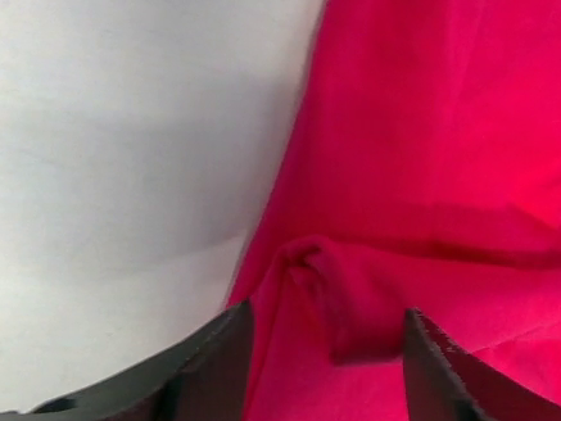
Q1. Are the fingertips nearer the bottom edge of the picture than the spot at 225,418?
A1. Nope

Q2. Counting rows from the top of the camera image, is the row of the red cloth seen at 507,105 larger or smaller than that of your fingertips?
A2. Smaller

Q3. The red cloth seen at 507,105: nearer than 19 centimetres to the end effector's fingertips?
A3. Yep

